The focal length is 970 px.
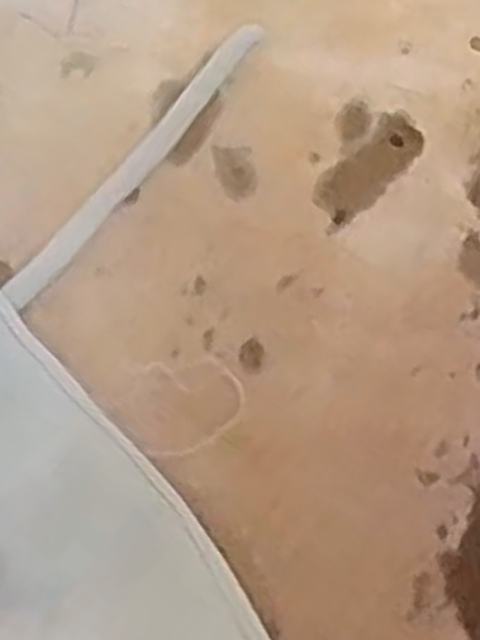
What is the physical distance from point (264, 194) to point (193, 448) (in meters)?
0.09

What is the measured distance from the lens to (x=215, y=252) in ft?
1.01

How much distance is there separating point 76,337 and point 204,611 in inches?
3.46

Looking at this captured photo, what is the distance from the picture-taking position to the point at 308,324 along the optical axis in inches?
11.84

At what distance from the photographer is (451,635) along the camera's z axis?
0.27 metres

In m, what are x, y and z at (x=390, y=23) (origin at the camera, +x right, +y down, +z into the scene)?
(0.053, -0.105, 0.332)

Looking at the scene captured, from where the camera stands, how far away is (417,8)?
33.5 cm

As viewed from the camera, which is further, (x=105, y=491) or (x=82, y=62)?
(x=82, y=62)

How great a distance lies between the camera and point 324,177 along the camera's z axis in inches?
12.38

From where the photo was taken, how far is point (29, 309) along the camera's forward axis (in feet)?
0.98

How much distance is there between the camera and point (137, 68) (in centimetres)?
33.0

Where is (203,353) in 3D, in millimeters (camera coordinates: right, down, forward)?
(-11, 10, 297)

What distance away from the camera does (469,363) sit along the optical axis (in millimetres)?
295

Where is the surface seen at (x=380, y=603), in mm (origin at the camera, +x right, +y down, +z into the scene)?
(39, 78, 275)

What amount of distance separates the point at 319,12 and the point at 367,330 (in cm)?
11.8

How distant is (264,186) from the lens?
31.4 centimetres

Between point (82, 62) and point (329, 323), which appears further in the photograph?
point (82, 62)

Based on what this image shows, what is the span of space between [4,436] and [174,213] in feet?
0.28

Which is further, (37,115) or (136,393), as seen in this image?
(37,115)

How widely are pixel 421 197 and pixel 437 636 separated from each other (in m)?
0.13

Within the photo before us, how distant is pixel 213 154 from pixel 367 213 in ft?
0.18
